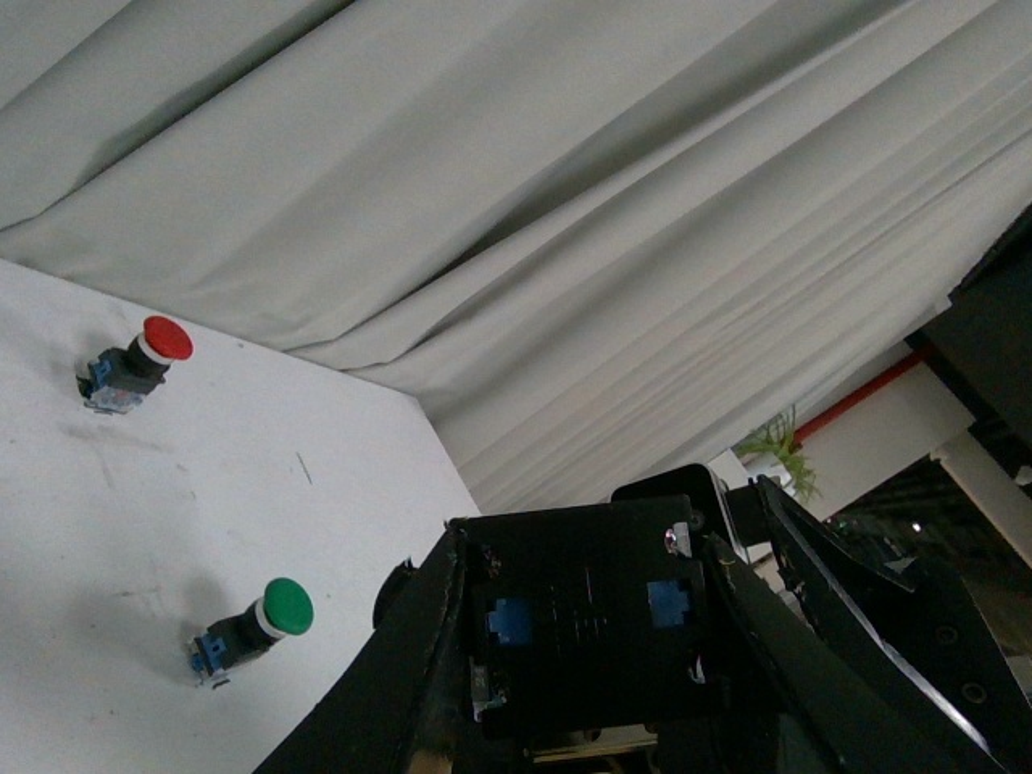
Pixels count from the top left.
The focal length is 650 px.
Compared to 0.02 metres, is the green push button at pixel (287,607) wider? yes
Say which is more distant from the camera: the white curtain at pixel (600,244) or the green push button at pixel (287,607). white curtain
